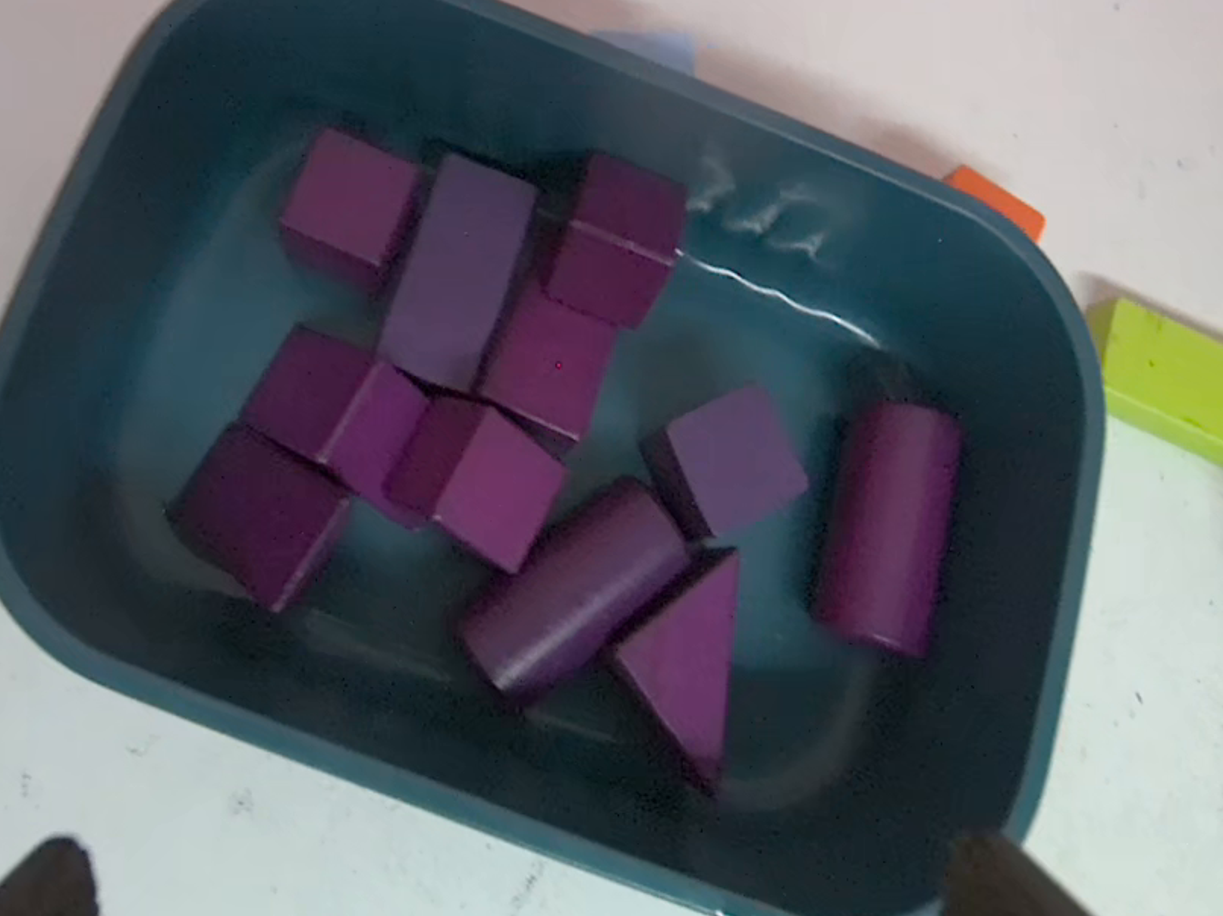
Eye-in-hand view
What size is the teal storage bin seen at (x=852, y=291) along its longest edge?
24.1 centimetres
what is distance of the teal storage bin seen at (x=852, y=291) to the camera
29.6 centimetres
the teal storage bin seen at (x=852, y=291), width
16.3 centimetres
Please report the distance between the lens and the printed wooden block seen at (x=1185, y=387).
30.4 centimetres
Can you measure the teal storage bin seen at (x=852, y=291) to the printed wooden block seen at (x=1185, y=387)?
10.6 centimetres
